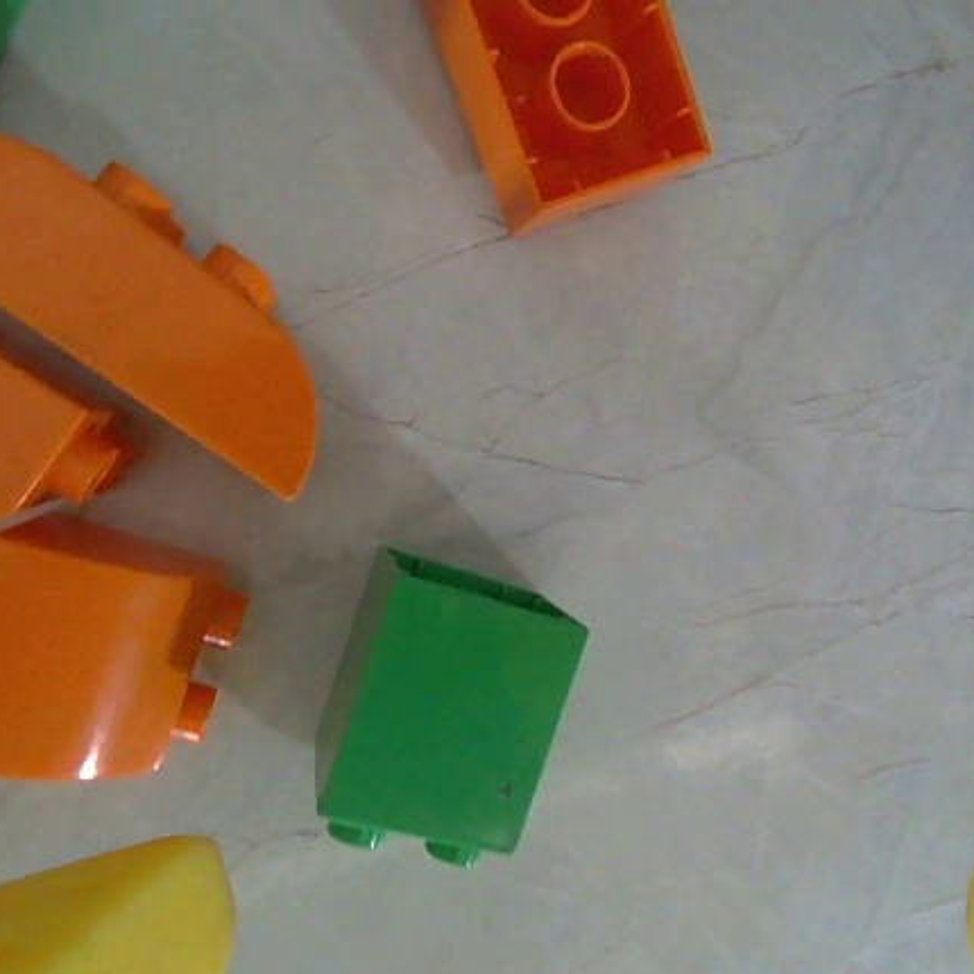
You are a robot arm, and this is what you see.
The side offset from the fingertips to the green brick seen at (447, 707) works out to 22 millimeters left.
The approach depth from the fingertips to the orange studded brick seen at (571, 91) is about 94 millimeters.
Compared with the fingertips, the orange studded brick seen at (571, 91) sits off to the side by 4 millimeters left.
Measured along the approach axis, the fingertips are short of the green brick seen at (447, 707) by 41 millimeters.
In the wrist camera image, the vertical offset of the orange studded brick seen at (571, 91) from the gripper's pointing line is 76 millimeters up.
